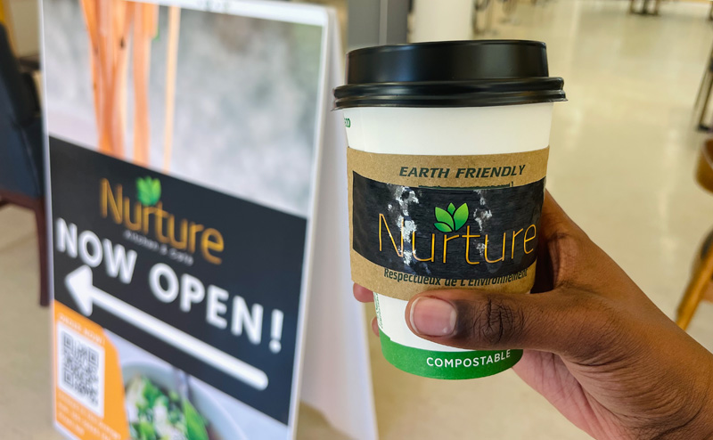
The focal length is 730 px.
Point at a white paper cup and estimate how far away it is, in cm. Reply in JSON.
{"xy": [439, 143], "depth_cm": 28.2}
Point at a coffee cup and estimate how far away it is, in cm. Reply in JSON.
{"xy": [446, 182], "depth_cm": 28.3}
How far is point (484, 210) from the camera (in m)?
0.283
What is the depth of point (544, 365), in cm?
41.9
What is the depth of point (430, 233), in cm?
28.7
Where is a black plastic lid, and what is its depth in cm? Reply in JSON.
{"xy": [448, 76], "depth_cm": 27.6}
